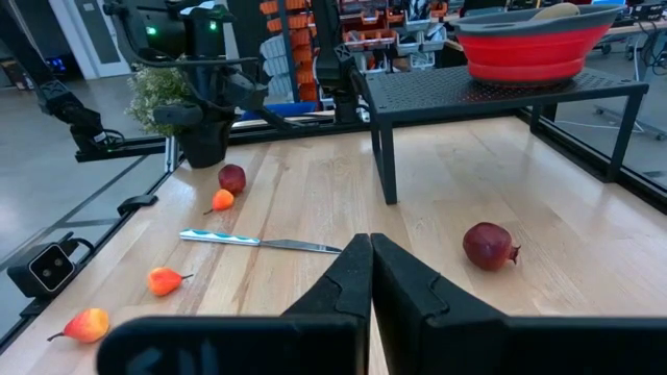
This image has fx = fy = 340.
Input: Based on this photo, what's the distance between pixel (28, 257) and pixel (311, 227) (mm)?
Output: Just about 321 mm.
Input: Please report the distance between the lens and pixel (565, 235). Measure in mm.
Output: Close to 381 mm.
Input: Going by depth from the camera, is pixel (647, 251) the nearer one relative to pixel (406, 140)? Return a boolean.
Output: true
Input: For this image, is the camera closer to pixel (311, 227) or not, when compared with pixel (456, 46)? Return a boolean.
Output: true
